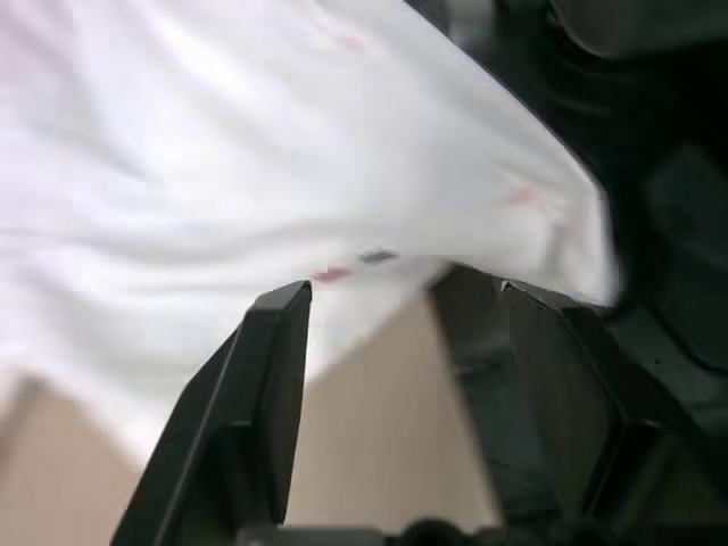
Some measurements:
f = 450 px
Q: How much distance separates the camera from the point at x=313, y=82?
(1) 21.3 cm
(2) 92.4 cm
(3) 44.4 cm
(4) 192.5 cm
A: 1
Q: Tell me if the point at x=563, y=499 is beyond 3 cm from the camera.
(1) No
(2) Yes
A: 2
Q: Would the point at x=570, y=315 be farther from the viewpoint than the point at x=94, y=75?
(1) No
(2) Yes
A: 1
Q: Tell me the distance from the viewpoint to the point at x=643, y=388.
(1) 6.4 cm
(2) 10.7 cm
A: 1
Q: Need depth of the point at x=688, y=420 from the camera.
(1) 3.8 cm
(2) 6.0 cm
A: 2
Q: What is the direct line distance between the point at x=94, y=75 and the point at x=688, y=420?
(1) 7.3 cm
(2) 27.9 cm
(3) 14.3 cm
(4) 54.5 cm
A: 2
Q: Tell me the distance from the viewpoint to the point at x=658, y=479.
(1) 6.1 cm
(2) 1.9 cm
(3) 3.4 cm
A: 1
